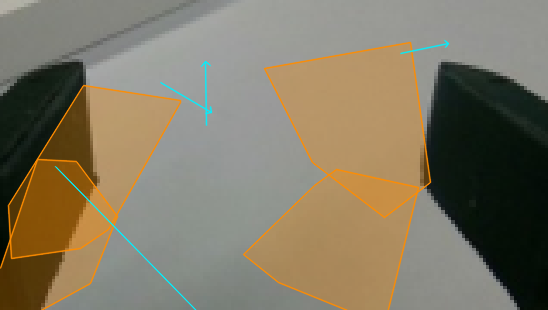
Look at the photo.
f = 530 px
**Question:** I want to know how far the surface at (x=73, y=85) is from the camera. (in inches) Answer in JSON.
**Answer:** {"estimate_in": 3.8}

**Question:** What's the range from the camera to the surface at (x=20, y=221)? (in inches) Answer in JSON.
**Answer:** {"estimate_in": 2.9}

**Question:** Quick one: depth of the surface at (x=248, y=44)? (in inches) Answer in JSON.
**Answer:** {"estimate_in": 9.2}

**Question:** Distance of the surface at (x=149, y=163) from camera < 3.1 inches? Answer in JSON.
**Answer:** {"estimate": false}

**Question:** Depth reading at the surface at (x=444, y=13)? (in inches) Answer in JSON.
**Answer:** {"estimate_in": 10.1}

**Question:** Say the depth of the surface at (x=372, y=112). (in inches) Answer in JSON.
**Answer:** {"estimate_in": 8.3}

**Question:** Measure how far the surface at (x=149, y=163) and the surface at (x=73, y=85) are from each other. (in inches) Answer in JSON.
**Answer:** {"estimate_in": 3.6}

